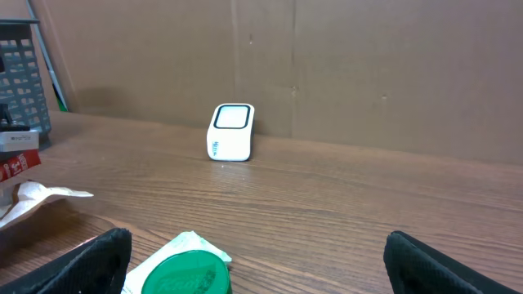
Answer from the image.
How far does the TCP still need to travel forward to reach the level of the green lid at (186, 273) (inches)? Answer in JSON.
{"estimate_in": 3.0}

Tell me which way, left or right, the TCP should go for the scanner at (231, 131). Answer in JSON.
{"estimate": "left"}

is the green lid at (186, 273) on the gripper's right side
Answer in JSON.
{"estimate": false}

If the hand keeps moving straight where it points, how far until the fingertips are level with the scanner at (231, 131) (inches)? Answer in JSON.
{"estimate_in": 16.8}

